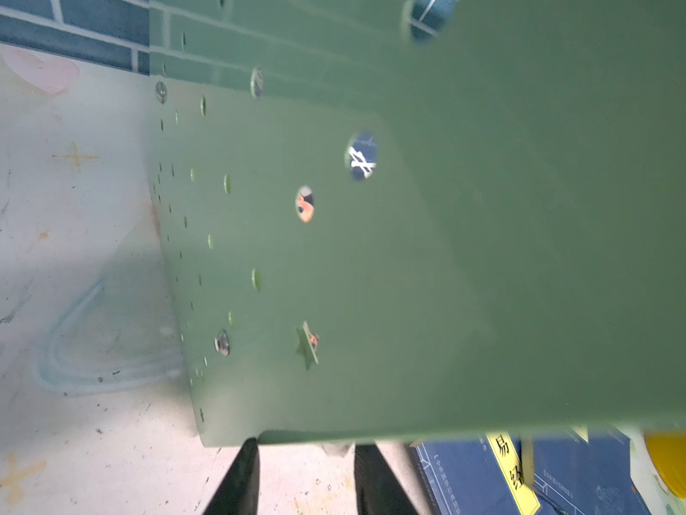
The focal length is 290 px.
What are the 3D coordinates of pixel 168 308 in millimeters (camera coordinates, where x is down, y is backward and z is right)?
(37, -208, -137)

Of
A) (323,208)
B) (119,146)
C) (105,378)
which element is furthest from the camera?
(119,146)

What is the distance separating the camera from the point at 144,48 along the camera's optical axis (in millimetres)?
315

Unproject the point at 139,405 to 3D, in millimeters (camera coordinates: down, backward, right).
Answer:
(91, -169, -135)

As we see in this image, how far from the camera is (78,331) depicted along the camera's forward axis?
0.557ft

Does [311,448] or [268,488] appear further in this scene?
[311,448]

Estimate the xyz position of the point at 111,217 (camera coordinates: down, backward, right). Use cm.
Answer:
(-3.1, -21.7, -19.0)

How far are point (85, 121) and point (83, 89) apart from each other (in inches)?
1.57

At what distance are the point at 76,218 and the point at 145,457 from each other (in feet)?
0.571

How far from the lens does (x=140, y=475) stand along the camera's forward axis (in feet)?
0.503

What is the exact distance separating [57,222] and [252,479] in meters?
0.243

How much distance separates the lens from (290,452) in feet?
0.680

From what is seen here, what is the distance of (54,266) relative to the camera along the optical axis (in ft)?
0.590

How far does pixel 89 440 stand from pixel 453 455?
0.282 m

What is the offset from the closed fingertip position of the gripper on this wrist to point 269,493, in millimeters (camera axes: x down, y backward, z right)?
(97, -98, -39)

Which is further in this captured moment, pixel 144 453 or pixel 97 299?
pixel 97 299

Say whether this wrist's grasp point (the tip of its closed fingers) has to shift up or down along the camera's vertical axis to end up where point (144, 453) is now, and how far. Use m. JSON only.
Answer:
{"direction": "down", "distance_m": 0.057}

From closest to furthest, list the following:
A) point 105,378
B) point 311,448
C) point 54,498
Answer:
point 54,498 → point 105,378 → point 311,448

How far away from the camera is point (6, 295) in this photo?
158 mm

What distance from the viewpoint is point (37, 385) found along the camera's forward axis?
14.7 centimetres

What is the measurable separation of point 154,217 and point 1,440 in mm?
167

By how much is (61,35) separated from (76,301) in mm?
273

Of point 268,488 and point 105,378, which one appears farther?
point 268,488

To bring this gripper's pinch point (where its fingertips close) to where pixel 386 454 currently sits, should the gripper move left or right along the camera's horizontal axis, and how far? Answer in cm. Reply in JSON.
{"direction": "right", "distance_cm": 5.0}

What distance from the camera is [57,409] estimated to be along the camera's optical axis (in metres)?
0.147

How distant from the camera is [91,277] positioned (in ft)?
0.622

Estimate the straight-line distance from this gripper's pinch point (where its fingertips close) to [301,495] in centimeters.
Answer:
15.2
